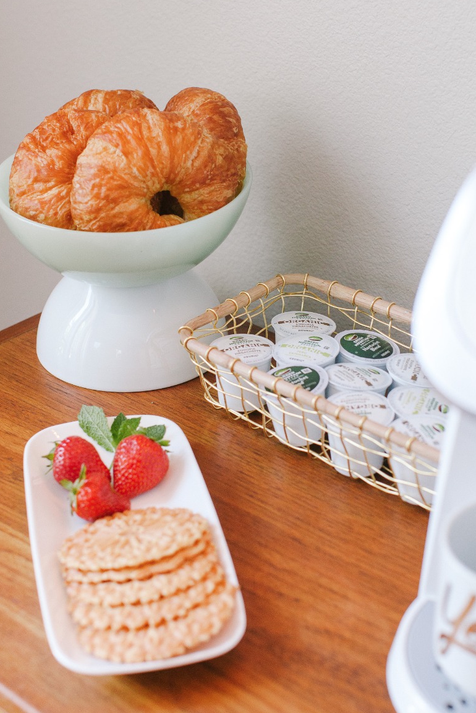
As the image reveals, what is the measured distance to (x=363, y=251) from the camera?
909mm

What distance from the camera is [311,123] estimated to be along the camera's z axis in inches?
35.1

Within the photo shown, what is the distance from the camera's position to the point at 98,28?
3.51 feet

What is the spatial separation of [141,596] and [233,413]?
0.29 metres

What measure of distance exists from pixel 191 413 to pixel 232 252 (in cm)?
32

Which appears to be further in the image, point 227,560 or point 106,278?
point 106,278

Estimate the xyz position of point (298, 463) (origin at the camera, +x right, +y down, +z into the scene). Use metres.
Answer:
(0.06, 0.10, 0.72)

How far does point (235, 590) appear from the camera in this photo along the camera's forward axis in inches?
20.9

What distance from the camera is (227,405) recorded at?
2.56 ft

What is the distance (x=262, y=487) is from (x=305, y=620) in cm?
16

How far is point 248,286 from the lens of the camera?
3.46ft

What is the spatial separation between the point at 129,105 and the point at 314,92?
21cm

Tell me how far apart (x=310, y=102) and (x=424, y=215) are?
0.19m

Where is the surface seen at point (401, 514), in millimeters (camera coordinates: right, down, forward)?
(136, 132, 658)

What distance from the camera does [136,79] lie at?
105 cm

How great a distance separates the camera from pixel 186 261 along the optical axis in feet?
2.62

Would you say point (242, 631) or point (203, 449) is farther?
point (203, 449)

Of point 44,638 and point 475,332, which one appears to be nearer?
point 475,332

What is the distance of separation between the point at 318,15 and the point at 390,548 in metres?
0.56

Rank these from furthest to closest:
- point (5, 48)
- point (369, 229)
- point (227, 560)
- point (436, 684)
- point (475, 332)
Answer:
point (5, 48)
point (369, 229)
point (227, 560)
point (436, 684)
point (475, 332)

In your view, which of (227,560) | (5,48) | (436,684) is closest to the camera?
(436,684)

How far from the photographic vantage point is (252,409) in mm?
765

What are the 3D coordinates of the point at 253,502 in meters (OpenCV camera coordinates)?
(0.01, 0.12, 0.67)
